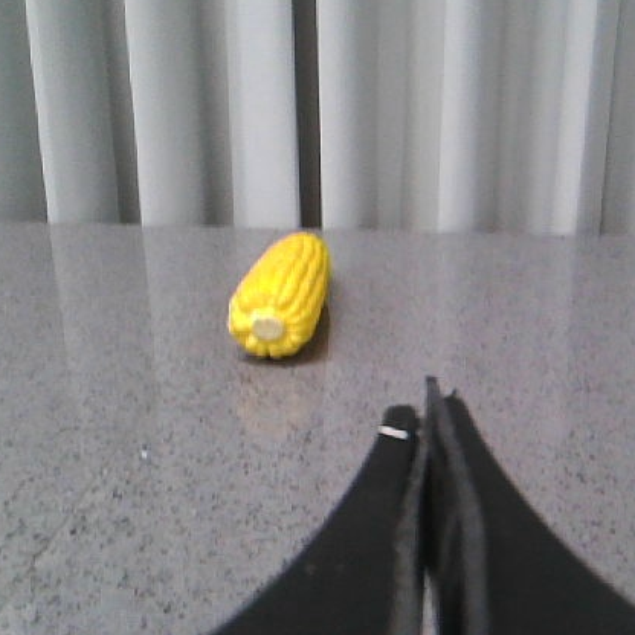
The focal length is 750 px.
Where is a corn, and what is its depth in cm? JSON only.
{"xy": [280, 295], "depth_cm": 42.8}
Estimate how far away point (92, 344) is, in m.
0.452
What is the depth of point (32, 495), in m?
0.306
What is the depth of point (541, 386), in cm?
40.8
